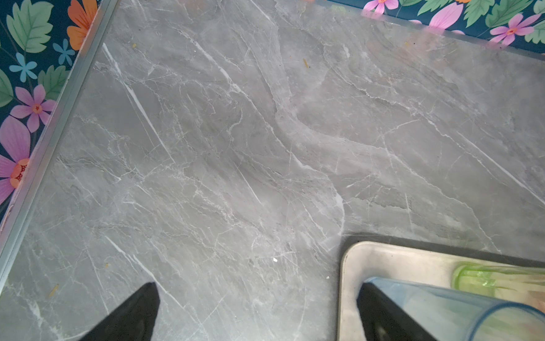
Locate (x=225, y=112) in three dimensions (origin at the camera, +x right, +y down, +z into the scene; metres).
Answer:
(-0.070, -0.078, 0.299)

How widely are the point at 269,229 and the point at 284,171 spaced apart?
0.075m

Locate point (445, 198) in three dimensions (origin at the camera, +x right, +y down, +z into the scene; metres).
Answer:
(0.250, 0.038, 0.316)

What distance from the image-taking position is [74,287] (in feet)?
0.721

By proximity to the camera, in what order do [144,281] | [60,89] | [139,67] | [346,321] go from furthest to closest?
1. [60,89]
2. [139,67]
3. [346,321]
4. [144,281]

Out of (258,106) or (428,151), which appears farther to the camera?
(428,151)

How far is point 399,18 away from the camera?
413 millimetres

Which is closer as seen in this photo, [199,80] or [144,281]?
[144,281]

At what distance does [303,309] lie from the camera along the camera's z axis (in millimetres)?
251

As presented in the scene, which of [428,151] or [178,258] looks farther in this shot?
[428,151]

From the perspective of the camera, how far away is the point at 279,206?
27.8cm

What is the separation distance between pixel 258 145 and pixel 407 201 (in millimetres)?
226

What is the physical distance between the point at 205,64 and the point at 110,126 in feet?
0.516

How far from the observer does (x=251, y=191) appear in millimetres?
277

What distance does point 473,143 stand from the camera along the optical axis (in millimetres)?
347

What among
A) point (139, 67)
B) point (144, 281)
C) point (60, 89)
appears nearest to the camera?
point (144, 281)

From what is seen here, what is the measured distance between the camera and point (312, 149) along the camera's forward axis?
30.5 cm

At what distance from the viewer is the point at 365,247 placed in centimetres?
27.6

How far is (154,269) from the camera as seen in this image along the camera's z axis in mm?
236

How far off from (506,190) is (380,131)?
205mm

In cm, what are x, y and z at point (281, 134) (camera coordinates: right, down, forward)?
(1.1, -4.9, 30.4)

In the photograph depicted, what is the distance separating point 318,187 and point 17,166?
1.408ft

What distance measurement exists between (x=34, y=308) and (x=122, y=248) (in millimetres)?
103
